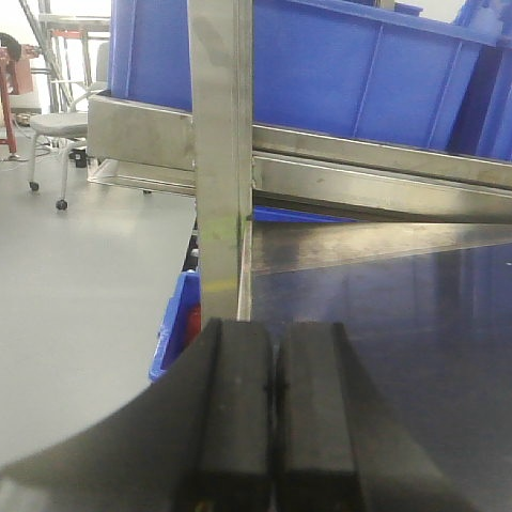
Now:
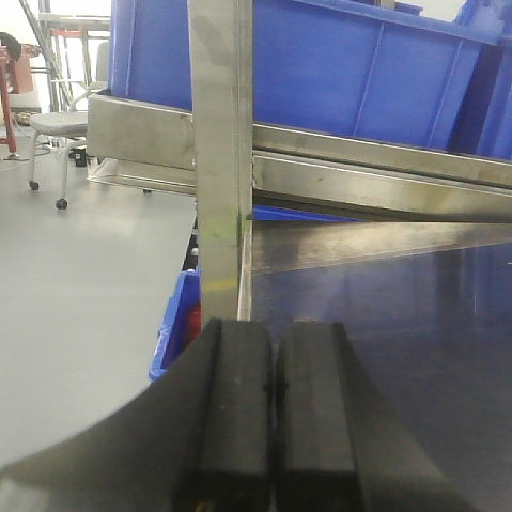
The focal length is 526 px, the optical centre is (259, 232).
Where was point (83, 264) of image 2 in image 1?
[83, 265]
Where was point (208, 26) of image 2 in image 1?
[208, 27]
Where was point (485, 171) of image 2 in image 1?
[485, 172]
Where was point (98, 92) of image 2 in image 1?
[99, 93]
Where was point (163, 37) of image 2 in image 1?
[162, 38]
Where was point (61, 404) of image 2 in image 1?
[61, 405]
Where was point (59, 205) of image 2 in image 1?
[59, 206]
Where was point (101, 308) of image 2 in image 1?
[101, 308]
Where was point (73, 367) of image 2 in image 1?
[73, 367]
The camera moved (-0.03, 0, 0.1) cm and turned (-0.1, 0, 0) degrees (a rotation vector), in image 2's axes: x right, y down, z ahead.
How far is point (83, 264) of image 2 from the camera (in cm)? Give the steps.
Match in image 1: (83, 265)
Lens distortion: small
Without the rotation = (83, 265) rotated by (0.1, 0, 0) degrees = (83, 264)
Disparity in x = 83 - 83 = 0 px, too small to triangulate
Estimated depth ~ 207.5 cm
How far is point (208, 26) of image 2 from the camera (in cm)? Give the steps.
Match in image 1: (208, 27)
Lens distortion: small
Without the rotation = (208, 27) rotated by (0.1, 0, 0) degrees = (208, 26)
Disparity in x = 208 - 208 = 0 px, too small to triangulate
Estimated depth ~ 52.8 cm
